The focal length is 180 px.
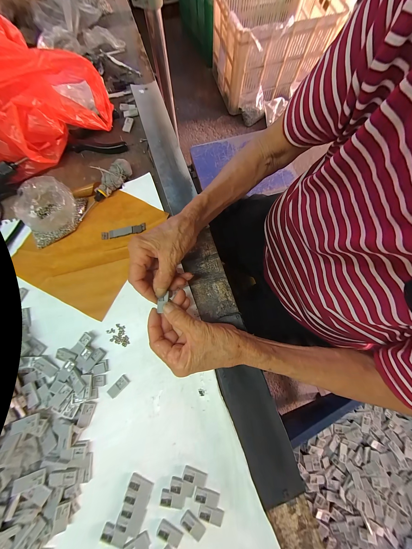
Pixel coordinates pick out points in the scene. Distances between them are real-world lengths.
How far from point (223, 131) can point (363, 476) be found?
1611 millimetres

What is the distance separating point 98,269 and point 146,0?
0.618 metres

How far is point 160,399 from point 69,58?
0.518m

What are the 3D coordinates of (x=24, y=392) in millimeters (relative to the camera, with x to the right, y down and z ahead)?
(-229, 149, 225)

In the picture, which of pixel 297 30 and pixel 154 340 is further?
pixel 297 30

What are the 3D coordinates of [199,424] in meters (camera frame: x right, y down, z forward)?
(-0.008, 0.191, 0.226)

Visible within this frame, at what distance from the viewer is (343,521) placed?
32.3 cm

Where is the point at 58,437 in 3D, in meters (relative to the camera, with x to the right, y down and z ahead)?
(-0.181, 0.199, 0.217)

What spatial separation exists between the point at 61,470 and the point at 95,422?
5.2 cm

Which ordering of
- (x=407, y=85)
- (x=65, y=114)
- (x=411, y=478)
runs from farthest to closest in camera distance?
(x=411, y=478) > (x=65, y=114) > (x=407, y=85)

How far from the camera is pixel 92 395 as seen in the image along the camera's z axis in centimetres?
23.2

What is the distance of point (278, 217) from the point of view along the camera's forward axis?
0.932ft

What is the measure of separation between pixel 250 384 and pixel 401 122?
0.958 feet

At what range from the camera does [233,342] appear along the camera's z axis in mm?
187

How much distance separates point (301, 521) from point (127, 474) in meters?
0.214

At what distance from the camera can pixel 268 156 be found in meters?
0.280

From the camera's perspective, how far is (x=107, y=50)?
1.259ft

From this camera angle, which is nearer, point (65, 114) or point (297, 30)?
point (65, 114)

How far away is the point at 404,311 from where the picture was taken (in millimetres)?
171

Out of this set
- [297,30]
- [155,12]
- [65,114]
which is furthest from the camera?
[297,30]

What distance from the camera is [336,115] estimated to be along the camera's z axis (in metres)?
0.193

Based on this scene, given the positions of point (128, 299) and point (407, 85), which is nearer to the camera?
point (407, 85)

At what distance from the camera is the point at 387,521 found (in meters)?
0.326
